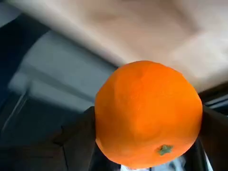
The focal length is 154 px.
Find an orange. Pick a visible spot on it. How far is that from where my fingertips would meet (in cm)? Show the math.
Where the fingertips would meet: at (147, 111), depth ≈ 10.9 cm
Orange: at (148, 114), depth ≈ 7.7 cm
Forward = object depth − fingertip depth = 7.7 − 10.9 = -3.2 cm
Right of the fingertips ≈ -0.2 cm
Down from the fingertips ≈ -0.4 cm
Distance = √(forward² + right² + down²) = √((-3.2)² + (-0.2)² + (-0.4)²) = 3.2 cm
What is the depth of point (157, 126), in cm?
7.7
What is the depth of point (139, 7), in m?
0.138
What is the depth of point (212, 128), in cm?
8.0
